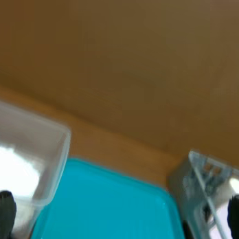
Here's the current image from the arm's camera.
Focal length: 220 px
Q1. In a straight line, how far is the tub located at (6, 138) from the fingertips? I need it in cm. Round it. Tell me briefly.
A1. The Euclidean distance from the gripper fingertips to the tub located at (6, 138) is 41 centimetres.

